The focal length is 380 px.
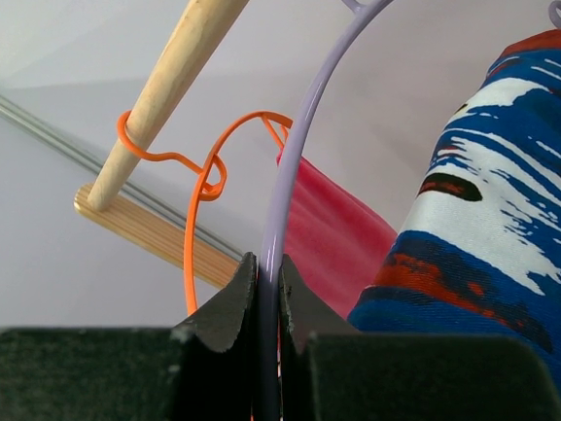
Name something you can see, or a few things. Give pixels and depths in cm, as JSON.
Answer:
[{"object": "trousers", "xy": [487, 243], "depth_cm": 14.1}]

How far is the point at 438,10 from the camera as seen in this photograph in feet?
1.489

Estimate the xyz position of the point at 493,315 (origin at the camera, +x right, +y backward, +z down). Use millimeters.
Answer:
(73, -131, 36)

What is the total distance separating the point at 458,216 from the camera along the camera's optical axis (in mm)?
150

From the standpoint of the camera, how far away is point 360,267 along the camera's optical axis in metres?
0.396

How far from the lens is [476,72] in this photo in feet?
1.634

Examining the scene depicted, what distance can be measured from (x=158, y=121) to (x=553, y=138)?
0.909ft

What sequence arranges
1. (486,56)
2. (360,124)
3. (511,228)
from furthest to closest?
(360,124) → (486,56) → (511,228)

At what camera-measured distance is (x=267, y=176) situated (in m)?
0.823

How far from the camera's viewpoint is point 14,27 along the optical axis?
0.704 metres

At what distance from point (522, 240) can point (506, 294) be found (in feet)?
0.074

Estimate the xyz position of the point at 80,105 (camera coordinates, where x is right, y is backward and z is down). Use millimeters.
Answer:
(-431, -808, -226)

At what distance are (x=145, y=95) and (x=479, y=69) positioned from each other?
0.423m

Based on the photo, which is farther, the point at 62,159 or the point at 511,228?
the point at 62,159

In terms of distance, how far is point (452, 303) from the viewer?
0.433 ft

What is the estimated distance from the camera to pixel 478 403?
31 mm

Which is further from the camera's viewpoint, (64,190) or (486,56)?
(64,190)

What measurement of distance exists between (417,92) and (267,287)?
0.512m
